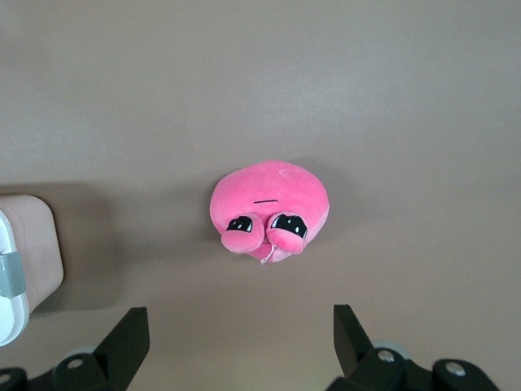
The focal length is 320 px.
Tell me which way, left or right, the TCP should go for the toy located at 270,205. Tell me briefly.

Right, that's it.

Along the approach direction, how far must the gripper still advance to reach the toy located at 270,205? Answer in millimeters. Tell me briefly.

283 millimetres along the approach axis.

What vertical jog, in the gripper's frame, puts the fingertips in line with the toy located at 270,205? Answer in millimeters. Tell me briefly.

15 millimetres up in the wrist view.

